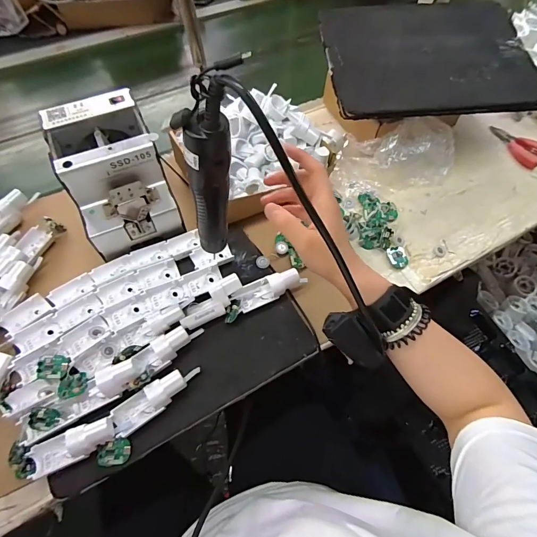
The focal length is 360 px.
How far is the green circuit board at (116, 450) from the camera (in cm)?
40.8
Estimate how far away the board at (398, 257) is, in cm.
55.3
